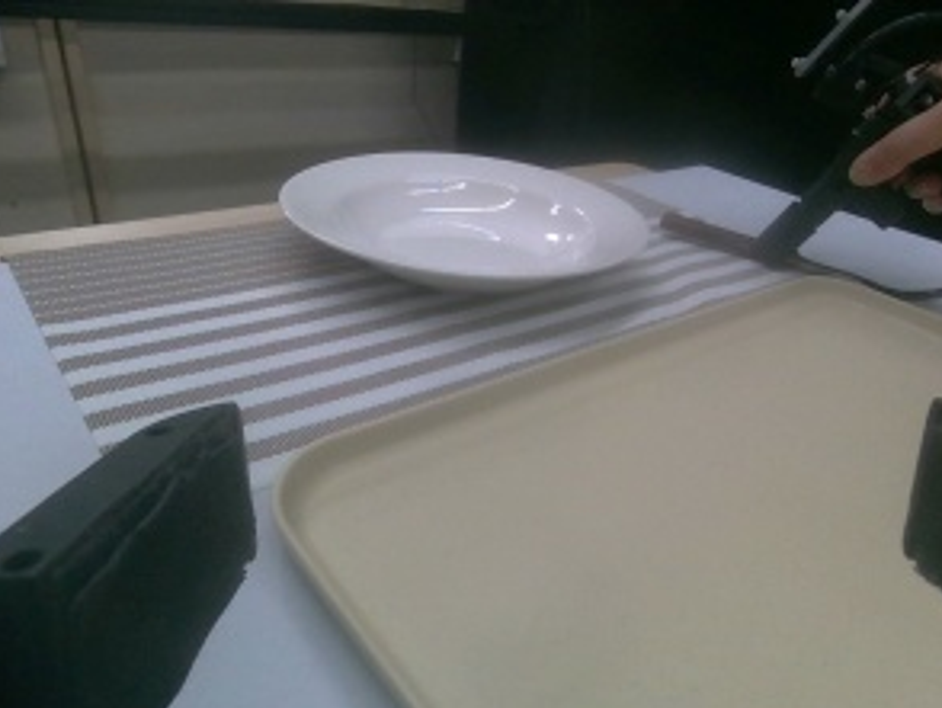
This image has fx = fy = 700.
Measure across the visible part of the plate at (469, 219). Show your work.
Actual span ~ 20.4 cm
Edges: (279, 205), (649, 238)
Span in the image = sqrt((649 - 279)**2 + (238 - 205)**2) = 371 px
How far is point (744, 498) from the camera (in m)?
0.26
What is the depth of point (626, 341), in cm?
32.9
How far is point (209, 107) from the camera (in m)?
1.43
